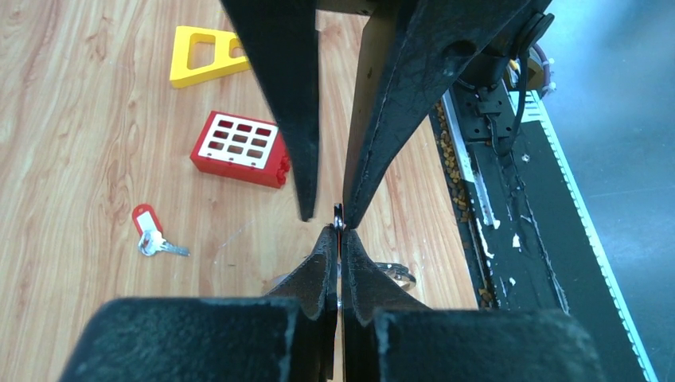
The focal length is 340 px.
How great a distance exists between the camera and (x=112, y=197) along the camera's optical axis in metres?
0.375

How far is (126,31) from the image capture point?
479 millimetres

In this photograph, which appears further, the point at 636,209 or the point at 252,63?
the point at 636,209

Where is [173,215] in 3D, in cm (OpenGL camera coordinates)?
(-18.3, -2.3, -36.9)

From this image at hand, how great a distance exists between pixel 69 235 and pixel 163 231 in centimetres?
9.7

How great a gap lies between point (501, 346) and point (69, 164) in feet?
1.604

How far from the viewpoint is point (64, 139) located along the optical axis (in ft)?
1.323

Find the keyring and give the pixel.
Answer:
[337,216]

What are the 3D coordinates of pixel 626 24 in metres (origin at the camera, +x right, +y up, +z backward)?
(0.426, 0.256, -0.513)

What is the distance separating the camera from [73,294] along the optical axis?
33.2 centimetres

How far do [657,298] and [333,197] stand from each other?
0.347 m

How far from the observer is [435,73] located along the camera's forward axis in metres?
0.081

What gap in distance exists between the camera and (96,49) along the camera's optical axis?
463 mm

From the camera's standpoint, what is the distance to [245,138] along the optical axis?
0.374m

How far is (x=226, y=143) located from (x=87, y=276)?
19.0 cm

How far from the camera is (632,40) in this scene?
49.9 centimetres

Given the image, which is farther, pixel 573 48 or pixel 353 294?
pixel 573 48

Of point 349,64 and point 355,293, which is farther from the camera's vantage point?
point 349,64
